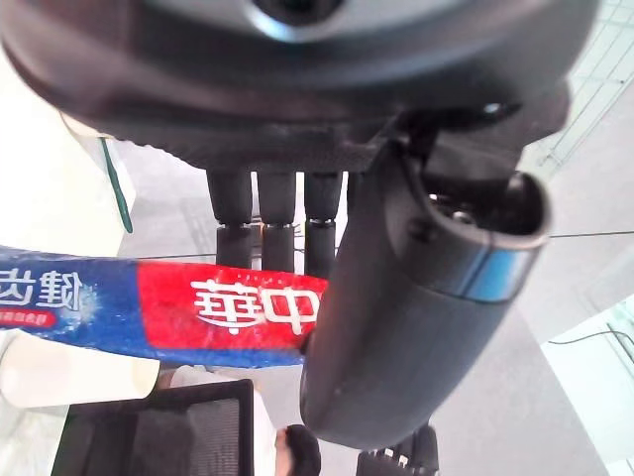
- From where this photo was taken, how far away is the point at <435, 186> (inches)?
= 2.0
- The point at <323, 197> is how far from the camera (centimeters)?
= 13.3
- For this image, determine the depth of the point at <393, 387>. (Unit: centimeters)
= 6.4
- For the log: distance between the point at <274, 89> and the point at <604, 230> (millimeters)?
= 1424
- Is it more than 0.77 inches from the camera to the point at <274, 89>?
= Yep
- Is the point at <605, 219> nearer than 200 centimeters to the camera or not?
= Yep
